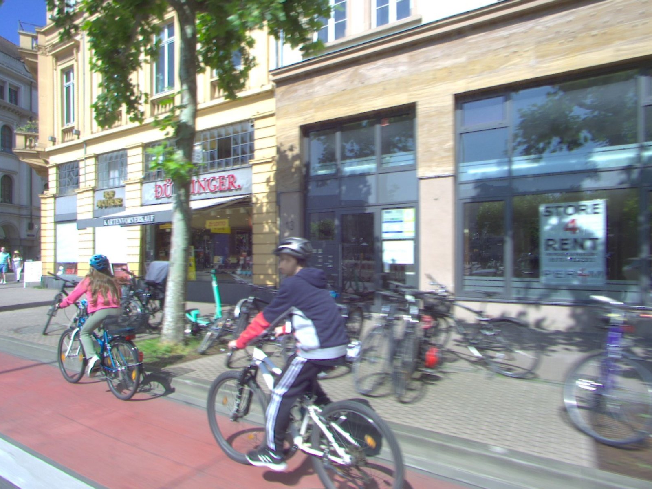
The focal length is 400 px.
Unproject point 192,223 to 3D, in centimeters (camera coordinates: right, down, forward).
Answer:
(-217, -32, 645)

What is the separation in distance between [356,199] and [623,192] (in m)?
5.14

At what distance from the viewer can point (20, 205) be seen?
3291 cm

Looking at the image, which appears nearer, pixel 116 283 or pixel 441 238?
pixel 116 283

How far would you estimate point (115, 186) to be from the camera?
14.6 meters

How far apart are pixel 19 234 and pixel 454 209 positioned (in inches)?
1478

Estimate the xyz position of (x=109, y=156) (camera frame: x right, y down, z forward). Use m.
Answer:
(-8.57, -3.36, 15.71)

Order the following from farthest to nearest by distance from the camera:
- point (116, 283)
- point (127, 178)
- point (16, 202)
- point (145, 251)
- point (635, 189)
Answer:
point (16, 202)
point (127, 178)
point (145, 251)
point (635, 189)
point (116, 283)

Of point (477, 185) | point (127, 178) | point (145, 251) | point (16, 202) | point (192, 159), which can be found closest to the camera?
point (192, 159)

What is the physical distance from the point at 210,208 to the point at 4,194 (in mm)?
29821

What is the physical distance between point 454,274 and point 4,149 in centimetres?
3759

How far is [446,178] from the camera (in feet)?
27.7

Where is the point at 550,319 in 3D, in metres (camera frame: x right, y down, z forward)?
(4.19, 1.34, 7.54)

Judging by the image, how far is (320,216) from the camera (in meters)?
12.3

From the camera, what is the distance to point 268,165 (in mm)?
10952

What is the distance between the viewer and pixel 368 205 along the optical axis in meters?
9.46

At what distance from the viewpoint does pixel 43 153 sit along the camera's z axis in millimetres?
17101

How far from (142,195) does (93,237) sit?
3196 mm

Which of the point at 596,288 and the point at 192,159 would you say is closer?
the point at 192,159

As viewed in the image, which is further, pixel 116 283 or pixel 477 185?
pixel 477 185

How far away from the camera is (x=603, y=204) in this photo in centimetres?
730

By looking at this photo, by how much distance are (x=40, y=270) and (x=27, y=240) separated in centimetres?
2017

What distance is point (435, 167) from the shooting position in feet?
27.9
